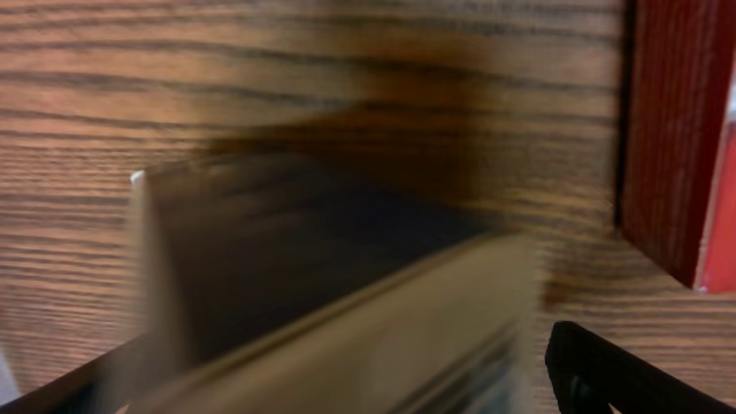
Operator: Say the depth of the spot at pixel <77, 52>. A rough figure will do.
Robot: 9 cm
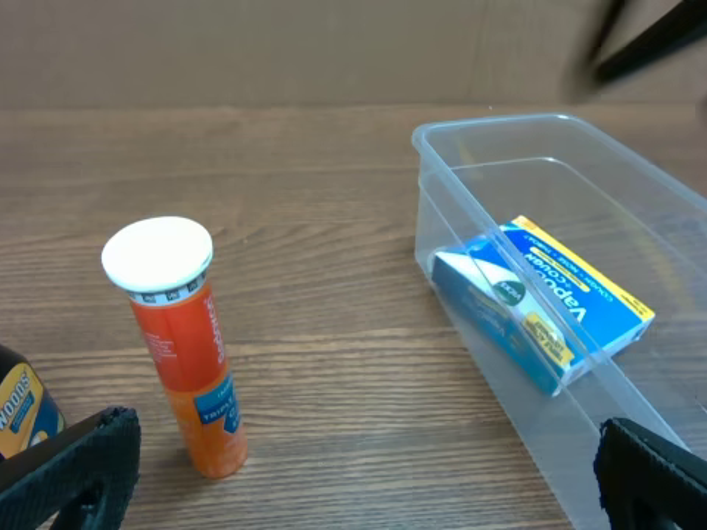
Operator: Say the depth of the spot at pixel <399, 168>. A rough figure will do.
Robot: 48 cm
